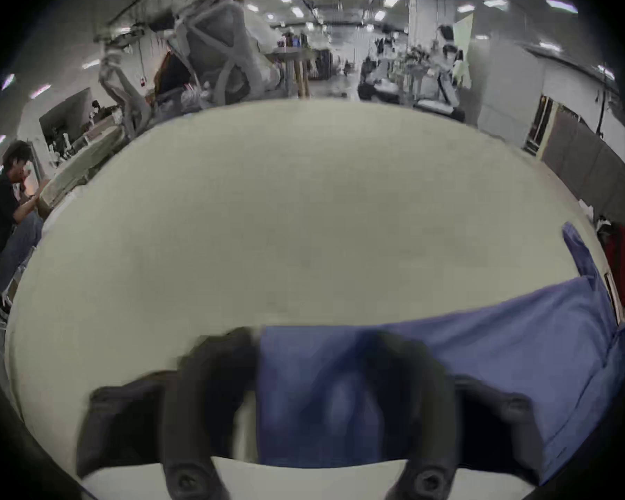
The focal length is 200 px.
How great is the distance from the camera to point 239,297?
12.5 cm

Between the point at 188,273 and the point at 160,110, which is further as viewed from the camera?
the point at 160,110

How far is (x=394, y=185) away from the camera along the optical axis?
20.3cm

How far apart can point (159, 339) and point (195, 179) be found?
0.214m

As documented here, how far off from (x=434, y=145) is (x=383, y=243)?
31.0 centimetres

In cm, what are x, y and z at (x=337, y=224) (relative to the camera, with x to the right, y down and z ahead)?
(2.1, -2.1, 16.4)

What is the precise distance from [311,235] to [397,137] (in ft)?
1.003

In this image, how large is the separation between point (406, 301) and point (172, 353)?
0.159 m

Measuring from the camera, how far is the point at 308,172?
0.221 meters

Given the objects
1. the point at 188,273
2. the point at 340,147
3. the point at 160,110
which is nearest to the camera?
the point at 188,273

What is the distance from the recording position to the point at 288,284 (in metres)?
0.129

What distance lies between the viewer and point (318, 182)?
0.207 metres

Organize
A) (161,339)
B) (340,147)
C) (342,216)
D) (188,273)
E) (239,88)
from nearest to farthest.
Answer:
(161,339) → (188,273) → (342,216) → (340,147) → (239,88)

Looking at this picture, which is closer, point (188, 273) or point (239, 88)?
point (188, 273)

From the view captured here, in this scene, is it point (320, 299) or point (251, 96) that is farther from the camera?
point (251, 96)

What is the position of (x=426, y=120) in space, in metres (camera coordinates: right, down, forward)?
(0.335, -0.377, 0.438)

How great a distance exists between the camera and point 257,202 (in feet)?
0.621

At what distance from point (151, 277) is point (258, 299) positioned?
10.5 cm

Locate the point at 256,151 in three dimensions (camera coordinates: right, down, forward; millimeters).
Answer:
(-86, -150, 272)

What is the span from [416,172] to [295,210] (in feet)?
0.569

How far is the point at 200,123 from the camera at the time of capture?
46.5cm

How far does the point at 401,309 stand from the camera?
11.7 cm

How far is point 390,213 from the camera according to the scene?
0.172 m
